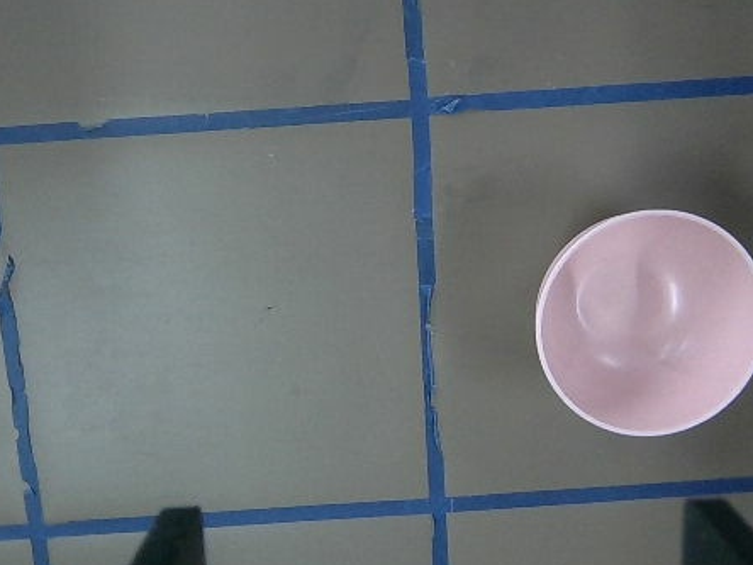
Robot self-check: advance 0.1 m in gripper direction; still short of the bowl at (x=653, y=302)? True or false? True
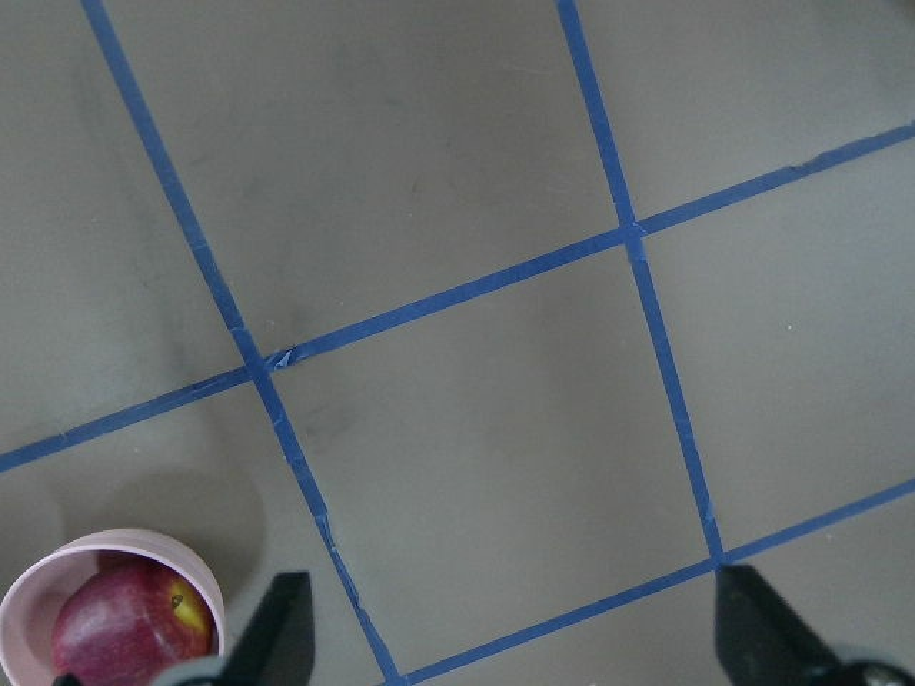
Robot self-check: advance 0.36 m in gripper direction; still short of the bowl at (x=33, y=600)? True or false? False
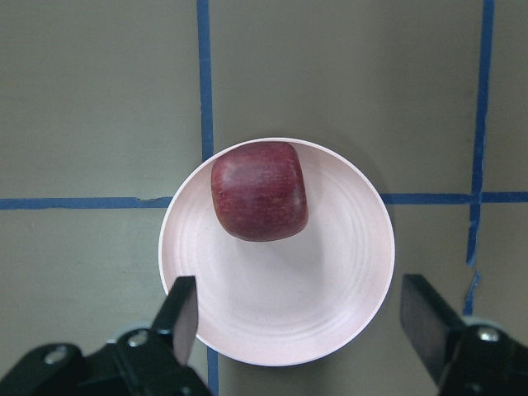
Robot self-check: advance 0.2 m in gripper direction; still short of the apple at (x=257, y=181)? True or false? False
